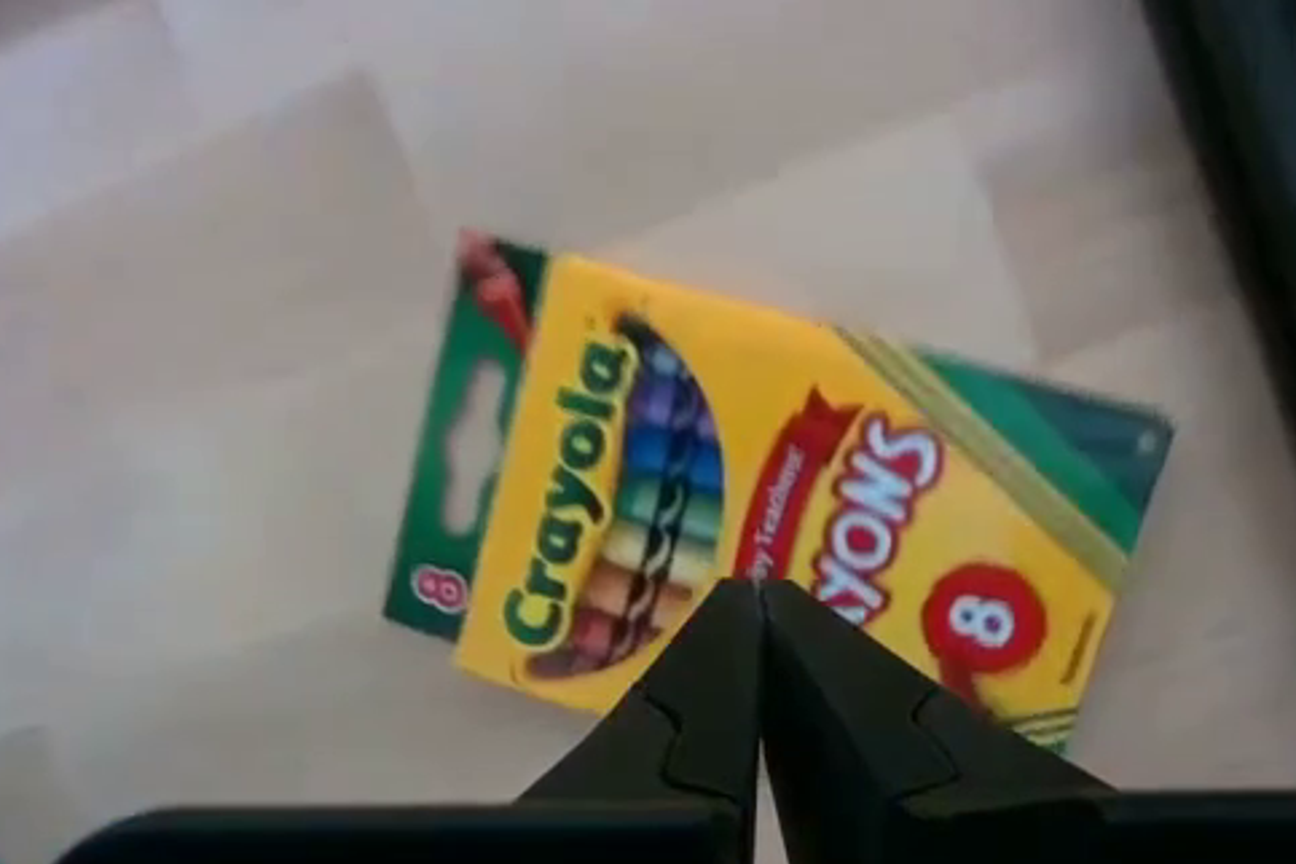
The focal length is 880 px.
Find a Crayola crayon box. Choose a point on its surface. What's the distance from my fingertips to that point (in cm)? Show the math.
Where the fingertips would meet: pixel (776, 633), depth ≈ 10.9 cm
Crayola crayon box: pixel (749, 441), depth ≈ 13.7 cm
Forward = object depth - fingertip depth = 13.7 - 10.9 = 2.8 cm
Right of the fingertips ≈ -0.1 cm
Down from the fingertips ≈ -2.5 cm
Distance = √(forward² + right² + down²) = √(2.8² + (-0.1)² + (-2.5)²) = 3.8 cm
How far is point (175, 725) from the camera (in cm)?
16.9
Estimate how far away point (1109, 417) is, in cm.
13.2
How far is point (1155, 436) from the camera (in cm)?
13.1
